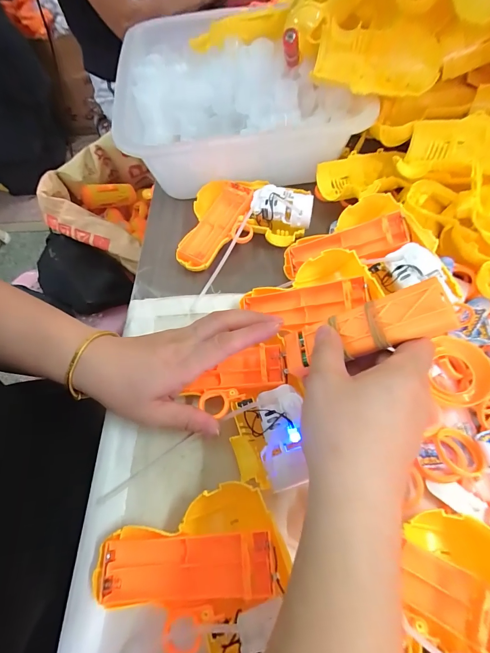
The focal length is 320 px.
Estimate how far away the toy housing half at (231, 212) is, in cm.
36.9
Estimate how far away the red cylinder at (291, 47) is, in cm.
38.3
